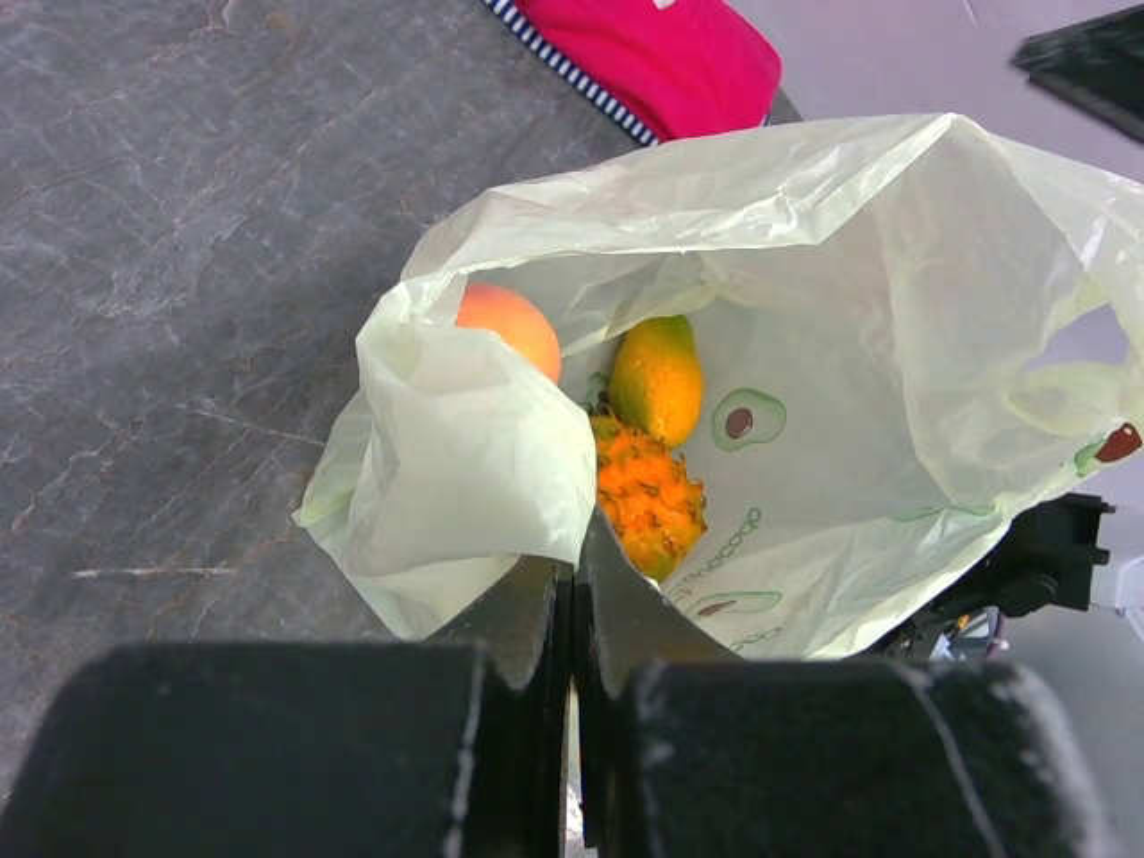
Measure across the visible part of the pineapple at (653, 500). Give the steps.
Real size ≈ 8.9 cm
Endpoints: (606, 415), (683, 554)
Size in the image = sqrt((683 - 606)^2 + (554 - 415)^2) = 159 px
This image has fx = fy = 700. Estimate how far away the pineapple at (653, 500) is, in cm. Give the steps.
Depth = focal length * real size / size in the image = 700 * 8.9 / 159 = 39.2 cm
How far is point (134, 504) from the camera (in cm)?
34.1
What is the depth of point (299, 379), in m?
0.399
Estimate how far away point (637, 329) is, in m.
0.496
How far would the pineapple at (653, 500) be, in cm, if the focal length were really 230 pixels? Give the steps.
Depth = focal length * real size / size in the image = 230 * 8.9 / 159 = 12.9 cm
